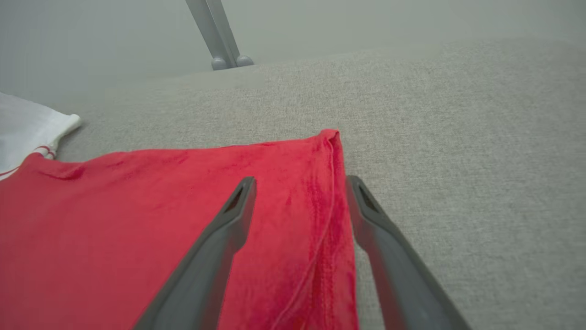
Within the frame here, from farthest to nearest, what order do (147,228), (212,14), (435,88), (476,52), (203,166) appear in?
1. (212,14)
2. (476,52)
3. (435,88)
4. (203,166)
5. (147,228)

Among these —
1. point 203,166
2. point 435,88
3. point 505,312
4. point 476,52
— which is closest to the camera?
point 505,312

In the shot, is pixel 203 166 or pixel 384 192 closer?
pixel 384 192

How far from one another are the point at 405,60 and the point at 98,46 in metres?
0.723

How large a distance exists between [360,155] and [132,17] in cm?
62.9

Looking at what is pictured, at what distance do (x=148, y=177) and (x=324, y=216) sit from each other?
0.440 ft

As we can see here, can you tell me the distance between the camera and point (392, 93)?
200 mm

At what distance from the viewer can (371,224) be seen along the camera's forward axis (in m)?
0.078

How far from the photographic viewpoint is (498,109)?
17.3cm

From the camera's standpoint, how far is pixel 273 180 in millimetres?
156

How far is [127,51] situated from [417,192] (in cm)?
72.6

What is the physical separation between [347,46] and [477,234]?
512 millimetres

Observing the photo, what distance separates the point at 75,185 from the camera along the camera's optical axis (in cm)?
17.5

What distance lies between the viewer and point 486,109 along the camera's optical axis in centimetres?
17.5

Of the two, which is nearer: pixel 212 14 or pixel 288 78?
pixel 288 78

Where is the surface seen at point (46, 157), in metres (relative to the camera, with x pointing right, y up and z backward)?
(-0.252, 0.006, -0.219)

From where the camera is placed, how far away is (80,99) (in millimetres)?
294

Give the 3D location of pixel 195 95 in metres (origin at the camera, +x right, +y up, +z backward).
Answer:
(-0.108, 0.076, -0.249)

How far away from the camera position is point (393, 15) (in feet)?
1.553

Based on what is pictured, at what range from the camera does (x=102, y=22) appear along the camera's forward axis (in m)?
0.508

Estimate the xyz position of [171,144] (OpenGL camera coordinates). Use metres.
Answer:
(-0.107, 0.017, -0.198)

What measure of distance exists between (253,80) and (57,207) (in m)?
0.206
